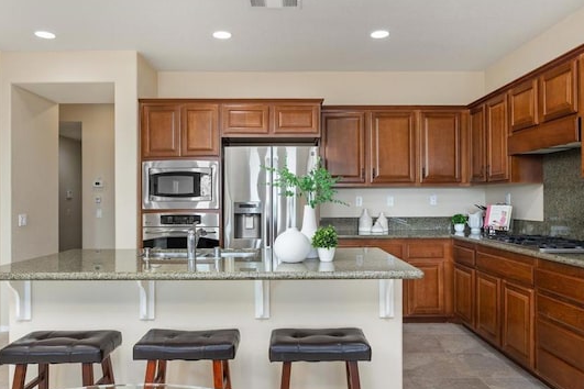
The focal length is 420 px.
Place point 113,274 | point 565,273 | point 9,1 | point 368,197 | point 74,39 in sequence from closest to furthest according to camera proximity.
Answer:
point 113,274
point 565,273
point 9,1
point 74,39
point 368,197

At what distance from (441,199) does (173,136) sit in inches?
119

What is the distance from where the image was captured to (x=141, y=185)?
4142 millimetres

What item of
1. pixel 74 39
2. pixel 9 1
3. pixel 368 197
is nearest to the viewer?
pixel 9 1

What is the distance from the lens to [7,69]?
4076 mm

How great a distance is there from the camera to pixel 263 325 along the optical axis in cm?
237

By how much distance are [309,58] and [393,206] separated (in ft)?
6.21

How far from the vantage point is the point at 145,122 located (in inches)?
164

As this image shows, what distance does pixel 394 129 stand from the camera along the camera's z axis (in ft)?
14.6

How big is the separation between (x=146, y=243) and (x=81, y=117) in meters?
2.83

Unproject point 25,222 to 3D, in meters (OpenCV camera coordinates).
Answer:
(-2.69, 0.28, 4.30)

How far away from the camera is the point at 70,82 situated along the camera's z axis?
13.4 ft

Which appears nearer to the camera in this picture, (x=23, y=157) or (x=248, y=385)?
(x=248, y=385)

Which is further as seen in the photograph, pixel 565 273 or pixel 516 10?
pixel 516 10

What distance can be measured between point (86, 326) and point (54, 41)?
8.92 feet

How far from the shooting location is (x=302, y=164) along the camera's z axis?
4207 millimetres

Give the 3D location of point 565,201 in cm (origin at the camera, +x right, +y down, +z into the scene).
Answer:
(220, 6, 340)

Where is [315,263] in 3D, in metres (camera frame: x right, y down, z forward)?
(0.12, 0.37, 2.29)

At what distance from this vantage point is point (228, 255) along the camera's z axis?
2824mm

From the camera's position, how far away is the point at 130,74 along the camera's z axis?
4.07 m

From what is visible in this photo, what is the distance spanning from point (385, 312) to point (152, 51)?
3247mm

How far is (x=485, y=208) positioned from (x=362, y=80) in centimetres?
198

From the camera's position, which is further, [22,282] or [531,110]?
[531,110]
